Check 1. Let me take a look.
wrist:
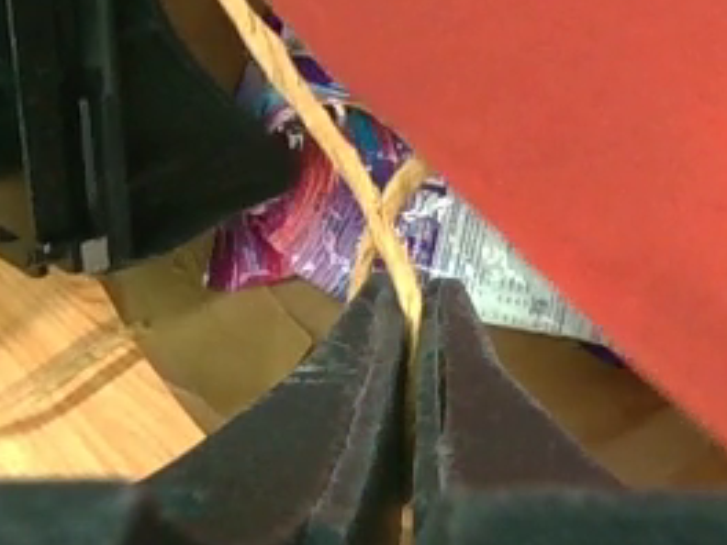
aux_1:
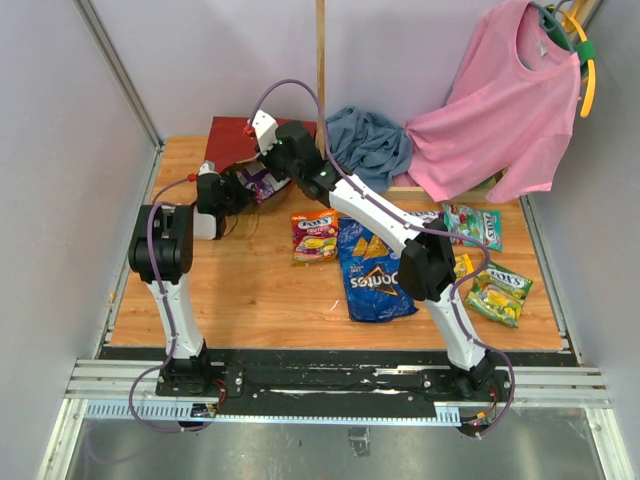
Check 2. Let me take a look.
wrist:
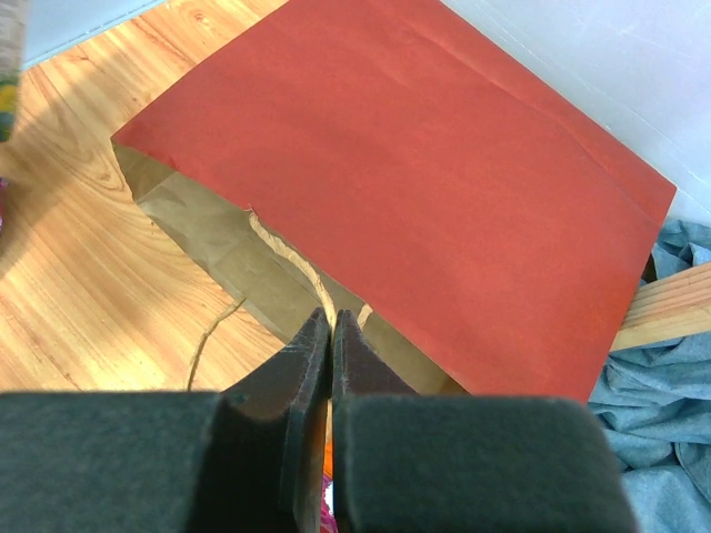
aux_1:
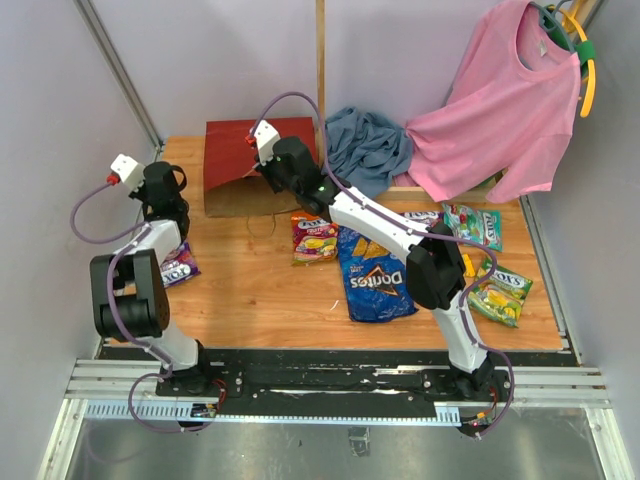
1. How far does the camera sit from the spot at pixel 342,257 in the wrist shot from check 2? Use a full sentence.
The camera is separated from the spot at pixel 342,257 in the wrist shot from check 2 by 242 mm.
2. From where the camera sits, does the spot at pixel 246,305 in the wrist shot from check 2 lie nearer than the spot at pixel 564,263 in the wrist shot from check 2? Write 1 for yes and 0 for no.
0
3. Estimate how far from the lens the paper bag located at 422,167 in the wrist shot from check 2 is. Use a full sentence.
The camera's distance to the paper bag located at 422,167 in the wrist shot from check 2 comes out to 280 mm.
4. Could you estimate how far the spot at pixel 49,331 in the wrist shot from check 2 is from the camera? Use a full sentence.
The camera depth at the spot at pixel 49,331 in the wrist shot from check 2 is 326 mm.
